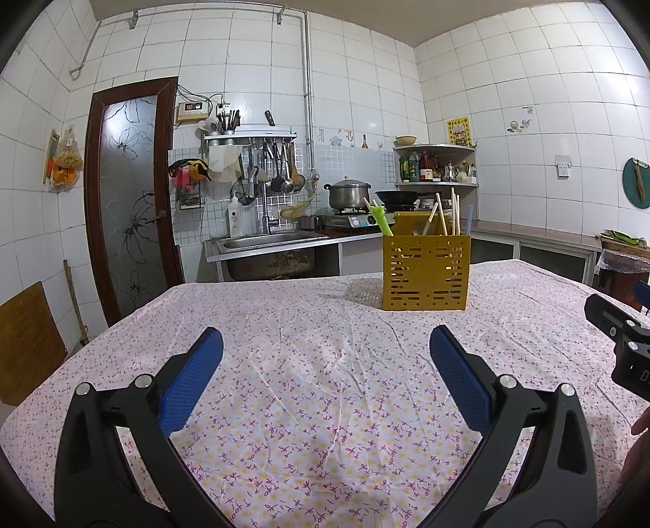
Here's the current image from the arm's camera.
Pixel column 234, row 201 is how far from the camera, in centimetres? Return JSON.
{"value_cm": 144.7}

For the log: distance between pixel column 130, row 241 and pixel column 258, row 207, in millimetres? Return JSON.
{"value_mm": 884}

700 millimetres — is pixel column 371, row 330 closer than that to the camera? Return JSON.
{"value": true}

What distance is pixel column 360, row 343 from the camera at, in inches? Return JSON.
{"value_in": 12.8}

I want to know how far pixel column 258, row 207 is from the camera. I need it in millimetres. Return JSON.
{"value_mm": 1520}

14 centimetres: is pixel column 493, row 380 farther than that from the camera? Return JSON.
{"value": false}

